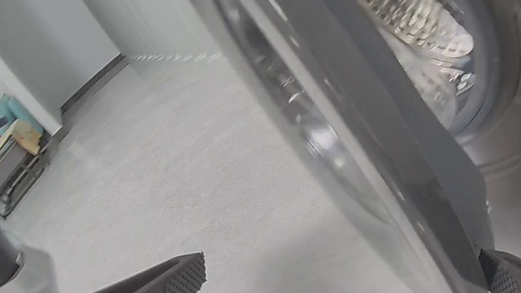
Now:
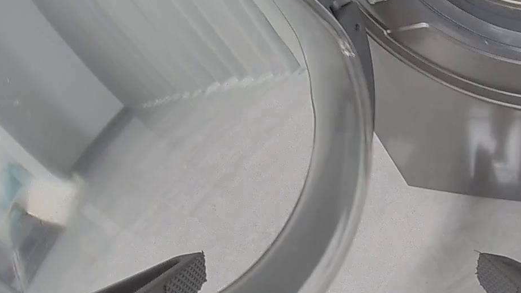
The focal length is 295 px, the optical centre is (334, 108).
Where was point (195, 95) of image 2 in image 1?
[186, 58]
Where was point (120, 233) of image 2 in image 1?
[103, 174]
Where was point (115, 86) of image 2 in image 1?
[114, 35]
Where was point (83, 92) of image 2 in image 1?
[83, 34]
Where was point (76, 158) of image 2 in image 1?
[69, 97]
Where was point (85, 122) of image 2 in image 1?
[82, 64]
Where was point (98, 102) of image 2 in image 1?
[97, 46]
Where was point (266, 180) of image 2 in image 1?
[224, 153]
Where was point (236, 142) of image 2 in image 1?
[210, 114]
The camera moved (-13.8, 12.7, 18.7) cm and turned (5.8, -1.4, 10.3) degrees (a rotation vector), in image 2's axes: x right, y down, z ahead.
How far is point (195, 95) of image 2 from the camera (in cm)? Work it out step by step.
In image 1: (186, 58)
Lens distortion: too large to triangulate
Estimated depth: about 194.2 cm
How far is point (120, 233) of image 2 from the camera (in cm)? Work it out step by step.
In image 1: (103, 174)
Lens distortion: too large to triangulate
Estimated depth: about 112.4 cm
